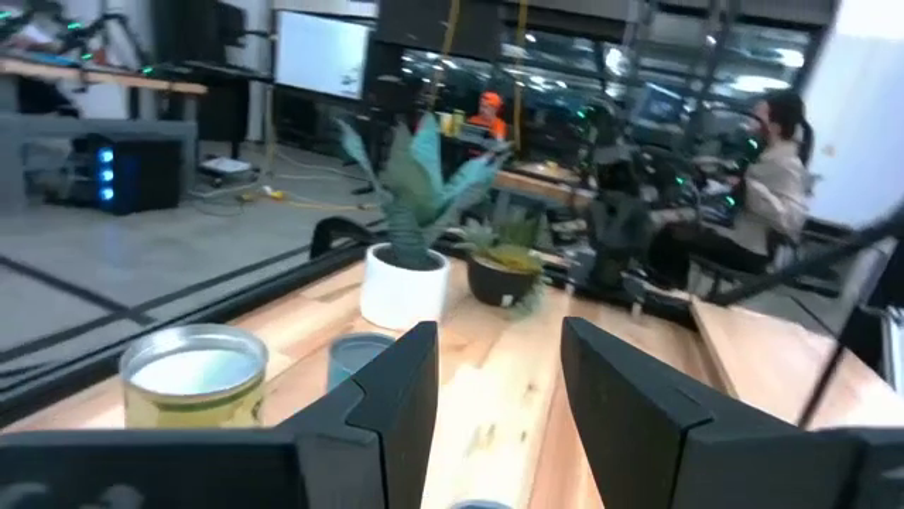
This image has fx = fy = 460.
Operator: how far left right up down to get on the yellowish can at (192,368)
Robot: Left 14.6 centimeters, down 7.7 centimeters
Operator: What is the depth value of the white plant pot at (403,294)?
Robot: 50.4 centimeters
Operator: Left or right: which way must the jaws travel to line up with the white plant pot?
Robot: Left
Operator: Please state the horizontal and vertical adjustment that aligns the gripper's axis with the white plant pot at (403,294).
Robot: Left 7.0 centimeters, down 15.3 centimeters
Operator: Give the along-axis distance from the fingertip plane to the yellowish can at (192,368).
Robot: 10.4 centimeters
